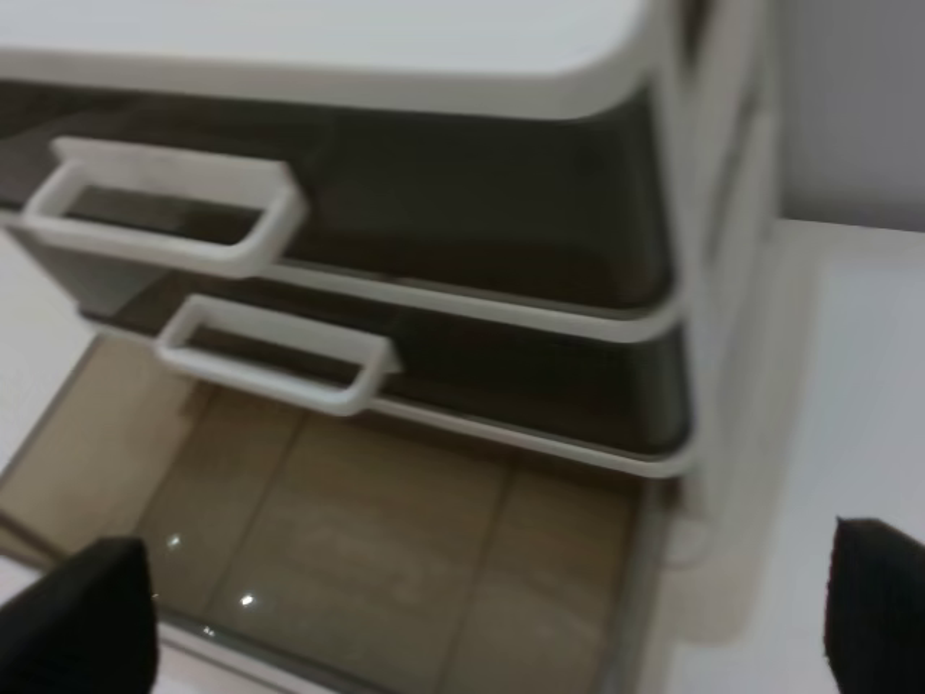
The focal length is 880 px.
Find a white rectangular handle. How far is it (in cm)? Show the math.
Position in the image: (367, 350)
Edge pixels: (268, 396), (287, 313)
Span in pixels = √((287 - 268)² + (396 - 313)²) = 85 px
Actual span ≈ 3.8 cm
Depth = focal length × actual span / span in pixels = 880 × 3.8 / 85 = 39.3 cm
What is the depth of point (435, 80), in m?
0.24
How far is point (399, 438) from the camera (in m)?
0.49
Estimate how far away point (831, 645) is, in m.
0.12
